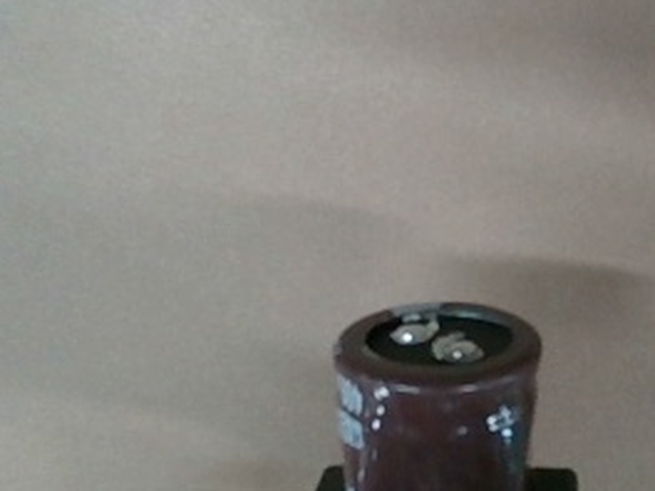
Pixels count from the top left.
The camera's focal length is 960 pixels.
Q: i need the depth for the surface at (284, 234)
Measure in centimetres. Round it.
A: It's 19 cm away.
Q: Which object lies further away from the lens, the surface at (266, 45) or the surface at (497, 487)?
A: the surface at (266, 45)
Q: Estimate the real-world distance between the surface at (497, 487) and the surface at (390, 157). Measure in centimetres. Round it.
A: Estimated: 7 cm.
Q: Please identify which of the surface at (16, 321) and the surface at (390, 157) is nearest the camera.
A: The surface at (390, 157), I think.
